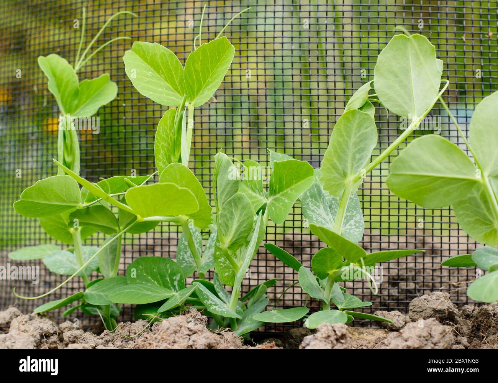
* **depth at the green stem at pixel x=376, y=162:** 27.0 centimeters
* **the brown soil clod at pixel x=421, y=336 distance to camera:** 25.8 centimeters
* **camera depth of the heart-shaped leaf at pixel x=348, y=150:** 27.4 centimeters
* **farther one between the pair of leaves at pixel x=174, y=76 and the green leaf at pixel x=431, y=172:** the pair of leaves
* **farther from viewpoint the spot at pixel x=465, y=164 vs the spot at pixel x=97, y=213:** the spot at pixel x=97, y=213
